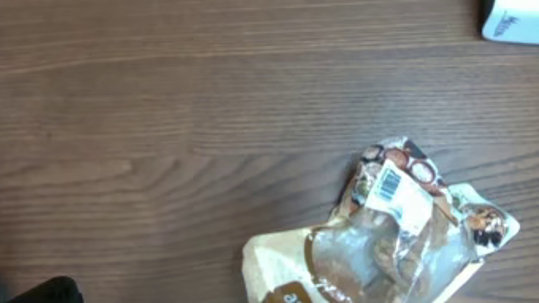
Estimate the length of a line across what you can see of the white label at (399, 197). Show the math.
Actual size ≈ 4.9 cm
Edge pixels: (375, 181), (428, 217)
Size in pixels = √((428 - 375)² + (217 - 181)²) = 64 px
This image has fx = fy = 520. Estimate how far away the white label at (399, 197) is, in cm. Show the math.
Distance from the camera = focal length × actual size / size in pixels = 520 × 4.9 / 64 = 39.8 cm
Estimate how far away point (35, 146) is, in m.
0.430
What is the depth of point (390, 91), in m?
0.451
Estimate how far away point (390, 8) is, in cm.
46.6
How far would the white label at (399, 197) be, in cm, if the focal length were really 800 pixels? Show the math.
Distance from the camera = focal length × actual size / size in pixels = 800 × 4.9 / 64 = 61.3 cm
